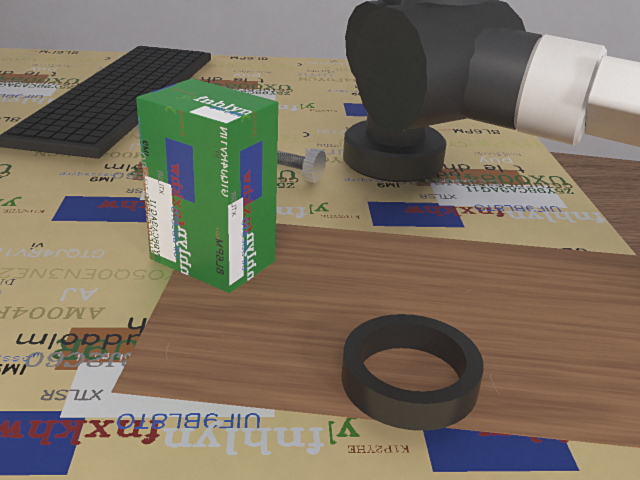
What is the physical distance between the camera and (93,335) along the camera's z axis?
1.812ft

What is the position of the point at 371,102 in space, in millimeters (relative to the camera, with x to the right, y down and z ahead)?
(41, -110, 568)

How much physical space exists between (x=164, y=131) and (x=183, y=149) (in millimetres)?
22

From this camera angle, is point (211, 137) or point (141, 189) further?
point (141, 189)

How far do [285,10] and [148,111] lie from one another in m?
2.47

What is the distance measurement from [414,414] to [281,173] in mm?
418

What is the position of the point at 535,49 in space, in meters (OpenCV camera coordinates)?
(0.154, -0.136, 0.508)

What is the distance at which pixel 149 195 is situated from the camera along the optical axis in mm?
615

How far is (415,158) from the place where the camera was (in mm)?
807

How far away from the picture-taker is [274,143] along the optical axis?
0.60 meters

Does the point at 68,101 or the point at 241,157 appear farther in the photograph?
the point at 68,101

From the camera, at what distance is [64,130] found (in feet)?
2.84

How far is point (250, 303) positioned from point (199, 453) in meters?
0.17

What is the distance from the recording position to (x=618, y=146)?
2.95m

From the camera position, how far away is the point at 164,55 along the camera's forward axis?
1164 millimetres

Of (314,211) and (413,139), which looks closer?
(314,211)

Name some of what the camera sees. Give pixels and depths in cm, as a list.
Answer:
- box (210, 180): 56.6 cm

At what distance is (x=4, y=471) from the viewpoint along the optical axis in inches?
17.09
